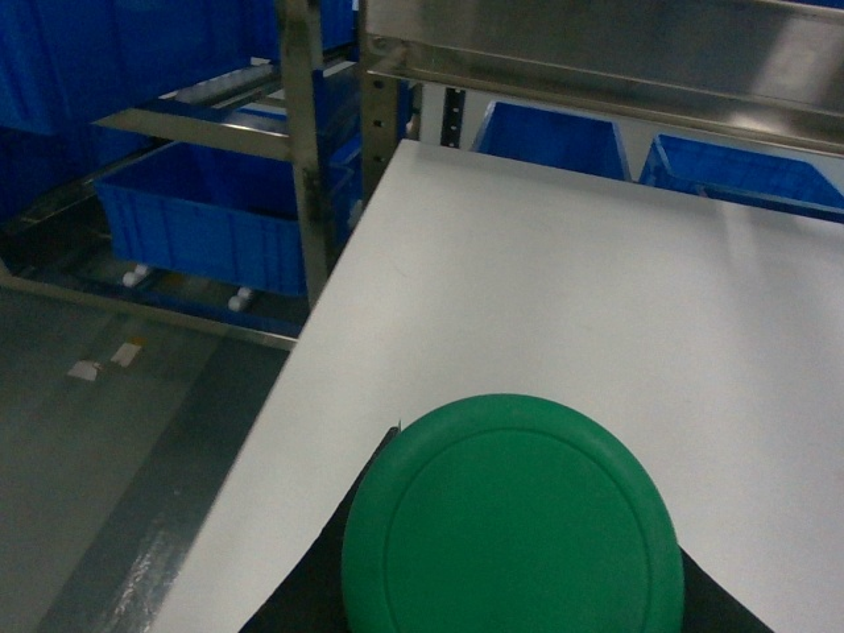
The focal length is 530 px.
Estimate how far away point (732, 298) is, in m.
0.443
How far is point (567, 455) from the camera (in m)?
0.063
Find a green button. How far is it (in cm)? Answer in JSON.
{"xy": [512, 521], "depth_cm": 6.5}
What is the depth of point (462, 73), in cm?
47.2
